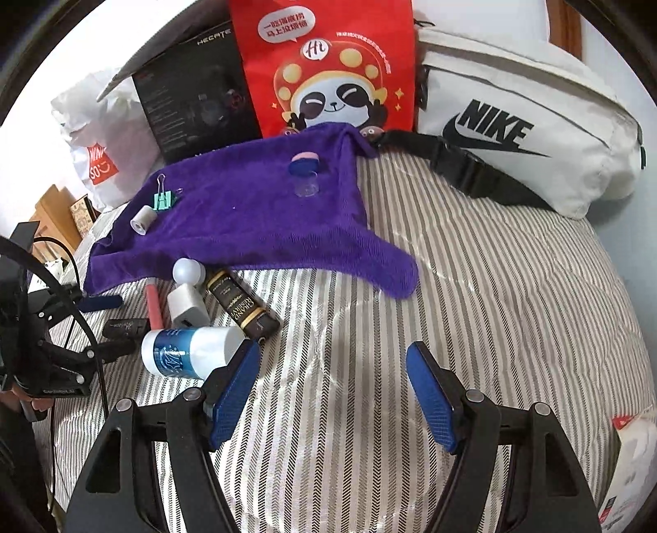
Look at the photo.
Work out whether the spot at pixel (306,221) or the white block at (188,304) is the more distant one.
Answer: the spot at pixel (306,221)
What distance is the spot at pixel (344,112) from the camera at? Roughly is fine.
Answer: 11in
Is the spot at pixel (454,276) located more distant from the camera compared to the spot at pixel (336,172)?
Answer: no
